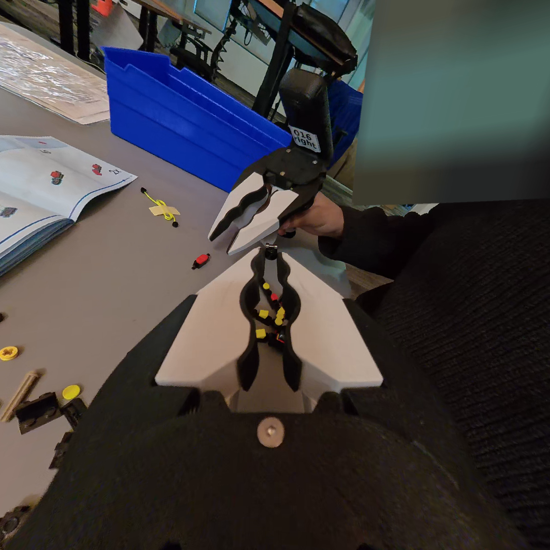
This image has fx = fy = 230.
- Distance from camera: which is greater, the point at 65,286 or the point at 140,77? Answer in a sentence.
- For the point at 65,286 versus the point at 140,77, the deeper object is the point at 140,77.
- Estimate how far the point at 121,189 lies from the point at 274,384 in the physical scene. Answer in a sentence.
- The vector from the point at 274,384 to the point at 121,189 has a length of 28.7 centimeters.
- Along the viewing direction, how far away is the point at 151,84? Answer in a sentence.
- The distance from the camera to the point at 151,84 is 30.5 centimeters.
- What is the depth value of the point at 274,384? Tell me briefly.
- The point at 274,384 sits 20.9 centimeters from the camera.
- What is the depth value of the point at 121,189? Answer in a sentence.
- The camera sees the point at 121,189 at a depth of 28.4 centimeters.
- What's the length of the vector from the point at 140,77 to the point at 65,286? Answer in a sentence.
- The 3D distance between the point at 140,77 and the point at 65,286 comes to 29.3 centimeters.
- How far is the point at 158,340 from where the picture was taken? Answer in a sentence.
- The picture puts the point at 158,340 at a depth of 7.6 centimeters.
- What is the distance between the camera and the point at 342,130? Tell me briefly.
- The depth at the point at 342,130 is 208.9 centimeters.
